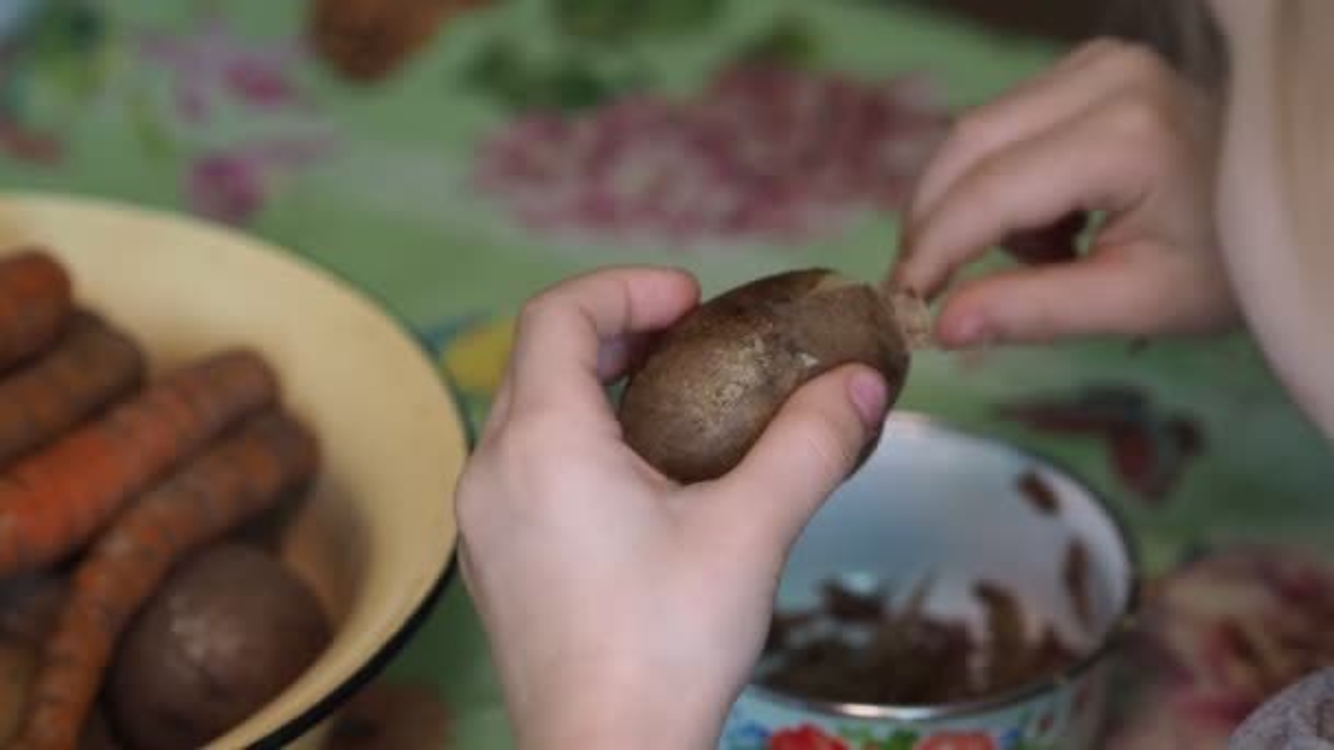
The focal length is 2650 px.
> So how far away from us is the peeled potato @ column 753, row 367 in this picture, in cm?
Roughly 63.3 centimeters
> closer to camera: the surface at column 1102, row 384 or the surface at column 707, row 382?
The surface at column 707, row 382
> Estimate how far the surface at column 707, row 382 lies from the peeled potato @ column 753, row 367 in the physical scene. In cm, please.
Roughly 1.2 centimeters
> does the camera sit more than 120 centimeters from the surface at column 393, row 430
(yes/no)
No
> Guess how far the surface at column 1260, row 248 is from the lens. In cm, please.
Roughly 63.2 centimeters
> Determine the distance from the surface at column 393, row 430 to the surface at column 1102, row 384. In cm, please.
Roughly 26.3 centimeters
